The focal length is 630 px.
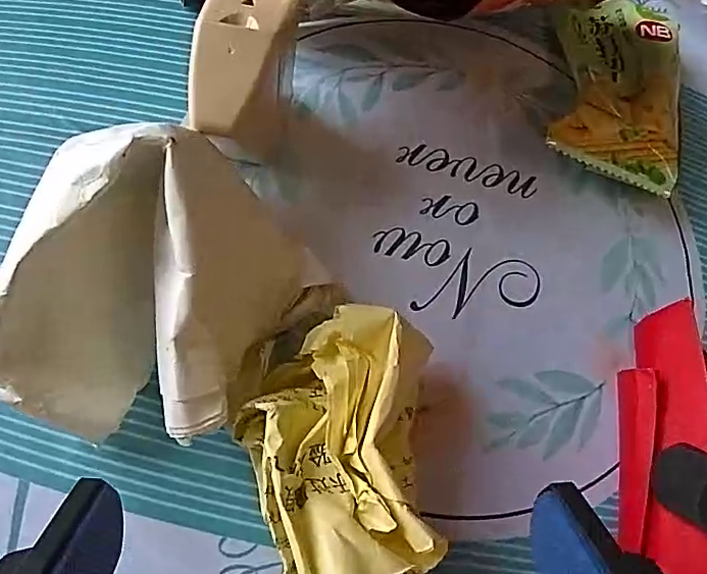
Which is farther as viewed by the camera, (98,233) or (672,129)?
(672,129)

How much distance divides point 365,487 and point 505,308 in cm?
9.2

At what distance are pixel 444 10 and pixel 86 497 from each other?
145mm

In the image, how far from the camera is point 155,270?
0.446ft

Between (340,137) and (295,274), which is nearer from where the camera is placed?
(295,274)

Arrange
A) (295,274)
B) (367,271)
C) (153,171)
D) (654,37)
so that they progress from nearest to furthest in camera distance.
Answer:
(153,171) → (295,274) → (367,271) → (654,37)

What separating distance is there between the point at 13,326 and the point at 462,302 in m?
0.134

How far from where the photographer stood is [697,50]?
0.280 metres

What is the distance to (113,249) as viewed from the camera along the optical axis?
0.444 feet

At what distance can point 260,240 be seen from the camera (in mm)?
158

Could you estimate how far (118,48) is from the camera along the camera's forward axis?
0.218 metres

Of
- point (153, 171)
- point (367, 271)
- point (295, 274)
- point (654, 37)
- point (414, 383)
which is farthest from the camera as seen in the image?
point (654, 37)

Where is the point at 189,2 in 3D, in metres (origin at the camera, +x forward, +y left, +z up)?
(0.226, 0.064, 0.114)

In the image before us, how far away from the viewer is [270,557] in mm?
162

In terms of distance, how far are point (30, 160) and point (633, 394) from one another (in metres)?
0.218

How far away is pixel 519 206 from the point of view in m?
0.219

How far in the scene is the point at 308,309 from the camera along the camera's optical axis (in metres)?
0.182

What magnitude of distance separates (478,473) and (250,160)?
12.2 centimetres

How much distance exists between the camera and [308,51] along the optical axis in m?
0.230

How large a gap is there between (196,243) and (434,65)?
148mm

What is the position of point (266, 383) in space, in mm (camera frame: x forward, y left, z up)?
(150, 21, -23)

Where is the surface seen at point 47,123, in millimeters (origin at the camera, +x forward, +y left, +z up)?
(201, 109, 60)
